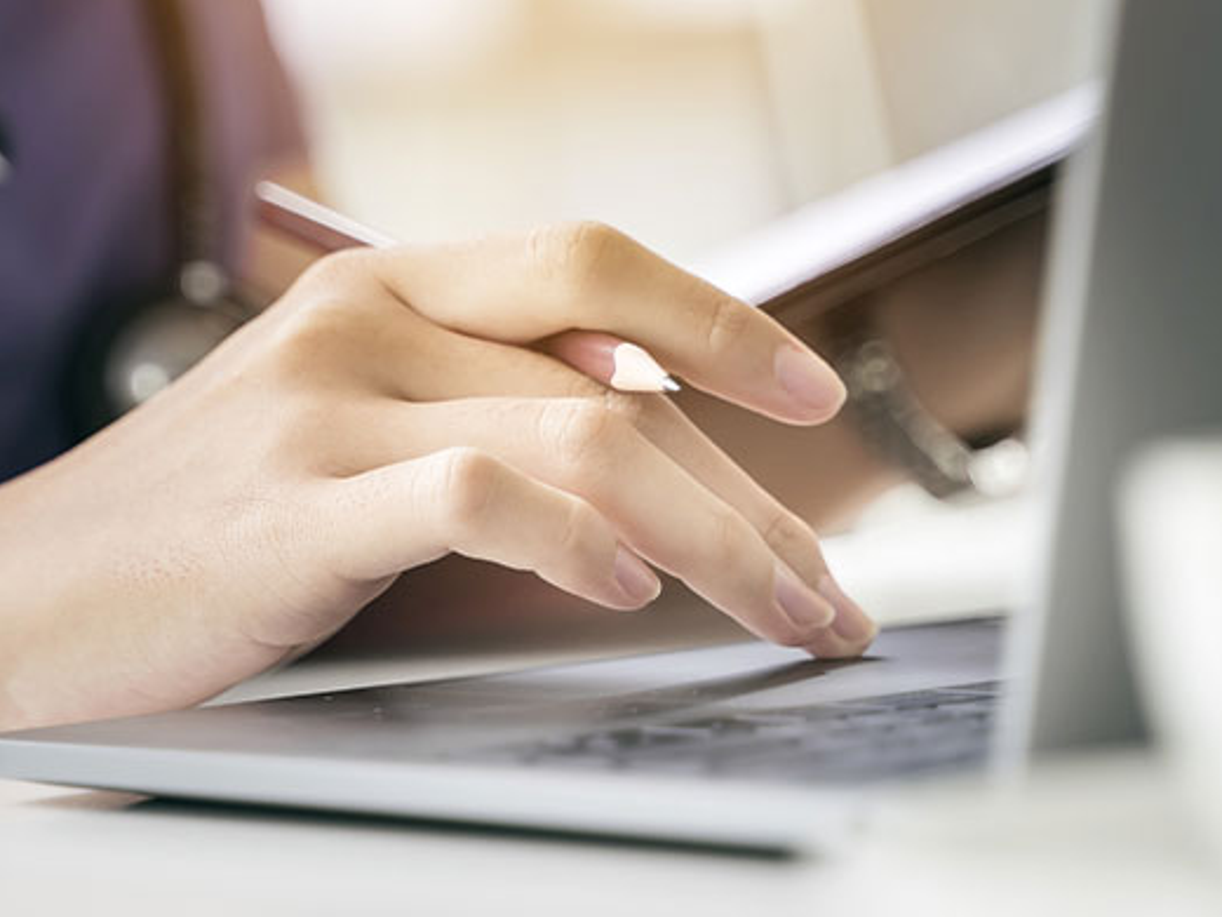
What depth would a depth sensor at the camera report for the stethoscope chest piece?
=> 53.8 cm
